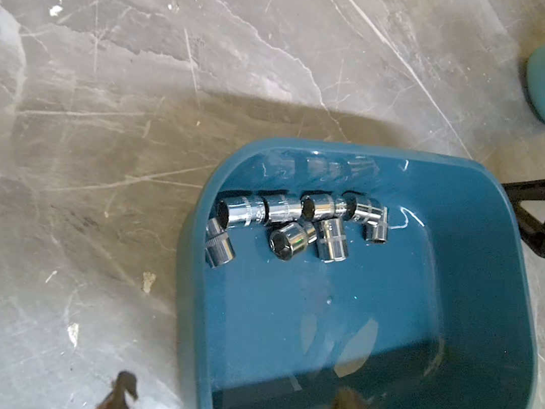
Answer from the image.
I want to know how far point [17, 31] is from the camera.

162 mm

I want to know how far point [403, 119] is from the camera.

324 mm

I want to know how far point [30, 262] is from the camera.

149 mm

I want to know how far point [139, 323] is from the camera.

172 mm

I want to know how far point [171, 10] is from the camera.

214 mm

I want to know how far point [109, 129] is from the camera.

180 mm

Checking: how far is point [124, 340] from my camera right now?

167 mm

